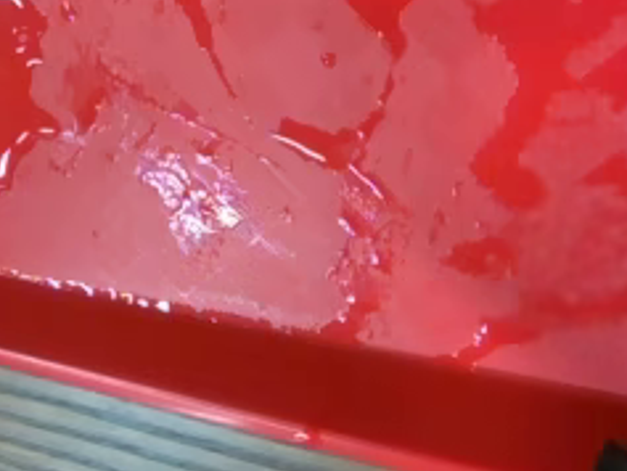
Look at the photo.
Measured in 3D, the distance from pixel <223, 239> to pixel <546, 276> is 60 mm.
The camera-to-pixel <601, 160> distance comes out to 142 mm.
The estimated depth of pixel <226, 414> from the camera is 176 mm.
